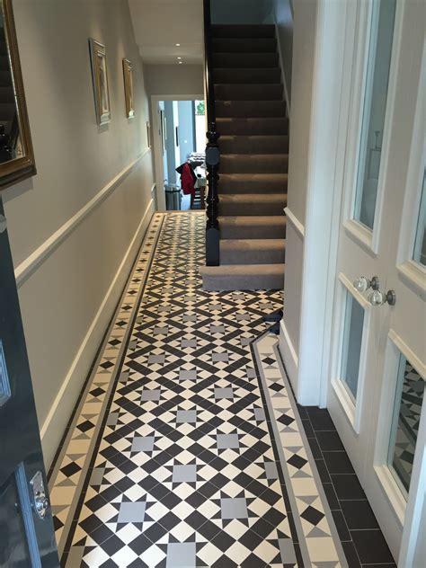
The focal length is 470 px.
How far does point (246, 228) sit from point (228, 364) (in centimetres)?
188

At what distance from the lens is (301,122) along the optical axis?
2.37 meters

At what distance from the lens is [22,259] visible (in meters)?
1.89

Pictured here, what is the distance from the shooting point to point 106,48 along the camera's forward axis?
384 cm

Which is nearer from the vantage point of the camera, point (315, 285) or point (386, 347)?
point (386, 347)

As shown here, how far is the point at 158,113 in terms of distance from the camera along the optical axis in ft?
25.9

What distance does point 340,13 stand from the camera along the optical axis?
1.90 metres

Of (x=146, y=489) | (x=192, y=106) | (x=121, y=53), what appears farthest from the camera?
(x=192, y=106)

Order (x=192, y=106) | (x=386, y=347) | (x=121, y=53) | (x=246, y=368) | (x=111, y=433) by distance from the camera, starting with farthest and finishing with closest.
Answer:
(x=192, y=106), (x=121, y=53), (x=246, y=368), (x=111, y=433), (x=386, y=347)

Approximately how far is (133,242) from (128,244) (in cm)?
33

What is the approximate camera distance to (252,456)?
2164mm

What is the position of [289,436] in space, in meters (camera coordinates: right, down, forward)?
(0.37, 0.73, 2.28)

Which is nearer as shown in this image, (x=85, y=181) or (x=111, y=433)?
(x=111, y=433)

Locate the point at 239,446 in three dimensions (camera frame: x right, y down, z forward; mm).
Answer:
(125, 764, 2232)

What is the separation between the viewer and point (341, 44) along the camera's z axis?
1940 mm

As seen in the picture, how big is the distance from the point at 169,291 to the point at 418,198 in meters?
2.98

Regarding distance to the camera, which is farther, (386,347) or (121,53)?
(121,53)

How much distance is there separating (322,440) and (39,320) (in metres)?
1.41

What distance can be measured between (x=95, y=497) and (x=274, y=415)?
0.96 metres

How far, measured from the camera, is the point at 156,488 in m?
1.99

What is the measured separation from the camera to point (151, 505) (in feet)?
6.23

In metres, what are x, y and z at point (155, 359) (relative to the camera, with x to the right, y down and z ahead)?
(-0.37, 0.48, 3.03)

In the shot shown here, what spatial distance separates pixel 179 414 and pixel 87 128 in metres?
1.89
